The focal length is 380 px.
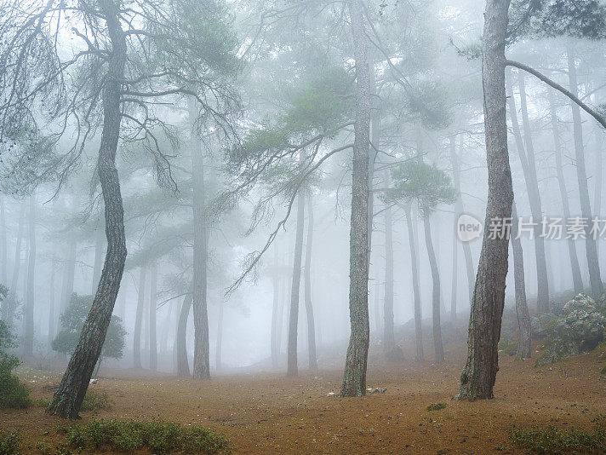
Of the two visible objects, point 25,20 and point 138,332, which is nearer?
point 25,20

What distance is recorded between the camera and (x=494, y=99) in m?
7.33

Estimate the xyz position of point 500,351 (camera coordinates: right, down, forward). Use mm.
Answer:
(7562, 4749, 14386)

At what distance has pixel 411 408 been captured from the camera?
6.58 m

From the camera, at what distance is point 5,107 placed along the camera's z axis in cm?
695

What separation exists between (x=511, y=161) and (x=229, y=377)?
2732 centimetres

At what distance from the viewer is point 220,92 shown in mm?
8904

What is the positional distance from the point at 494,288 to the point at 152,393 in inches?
354

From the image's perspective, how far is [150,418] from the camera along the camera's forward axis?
22.1 feet

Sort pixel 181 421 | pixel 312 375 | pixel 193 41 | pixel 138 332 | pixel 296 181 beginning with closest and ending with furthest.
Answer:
1. pixel 181 421
2. pixel 193 41
3. pixel 296 181
4. pixel 312 375
5. pixel 138 332

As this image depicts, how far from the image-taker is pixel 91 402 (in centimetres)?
731

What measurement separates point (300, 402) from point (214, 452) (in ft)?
12.8

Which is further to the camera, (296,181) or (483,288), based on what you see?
(296,181)

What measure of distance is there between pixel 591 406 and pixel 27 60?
12.2 m

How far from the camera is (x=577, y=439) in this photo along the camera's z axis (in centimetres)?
436

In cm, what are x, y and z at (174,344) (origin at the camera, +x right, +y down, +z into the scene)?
(-1110, 1014, 3270)

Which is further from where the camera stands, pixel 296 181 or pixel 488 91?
pixel 296 181

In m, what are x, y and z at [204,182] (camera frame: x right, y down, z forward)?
(-4.85, -2.21, 18.60)

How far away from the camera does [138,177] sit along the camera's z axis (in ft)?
102

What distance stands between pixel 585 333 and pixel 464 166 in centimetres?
2496

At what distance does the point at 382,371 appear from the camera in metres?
16.3

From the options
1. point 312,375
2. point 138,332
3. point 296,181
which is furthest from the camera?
point 138,332

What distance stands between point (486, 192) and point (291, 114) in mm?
31406
